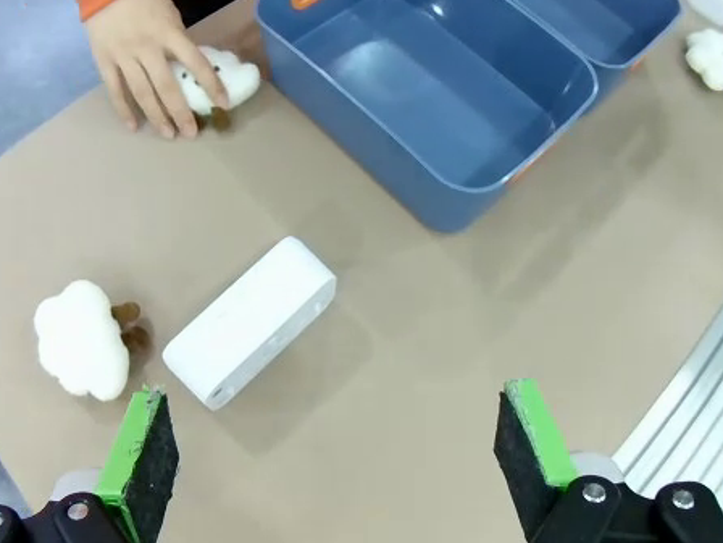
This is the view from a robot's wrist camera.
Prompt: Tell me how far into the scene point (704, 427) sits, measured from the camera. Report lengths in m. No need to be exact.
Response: 0.62 m from the camera.

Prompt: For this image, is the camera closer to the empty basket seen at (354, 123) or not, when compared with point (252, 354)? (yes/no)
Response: No

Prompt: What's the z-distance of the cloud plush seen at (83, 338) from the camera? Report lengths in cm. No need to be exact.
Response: About 42 cm.

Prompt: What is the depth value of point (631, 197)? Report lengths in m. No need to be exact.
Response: 0.55 m from the camera.

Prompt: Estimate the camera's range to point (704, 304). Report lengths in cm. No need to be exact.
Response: I'd say 51 cm.

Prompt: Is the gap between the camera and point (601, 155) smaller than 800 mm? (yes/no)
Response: Yes

